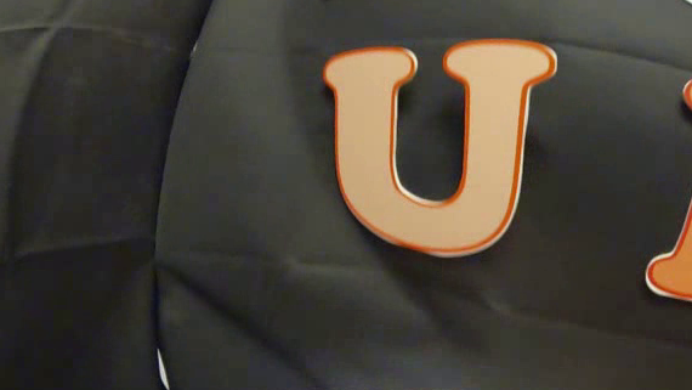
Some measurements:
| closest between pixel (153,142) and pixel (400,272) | Pixel (400,272) |
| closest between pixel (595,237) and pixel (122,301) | Pixel (595,237) |
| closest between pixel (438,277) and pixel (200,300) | Pixel (438,277) |
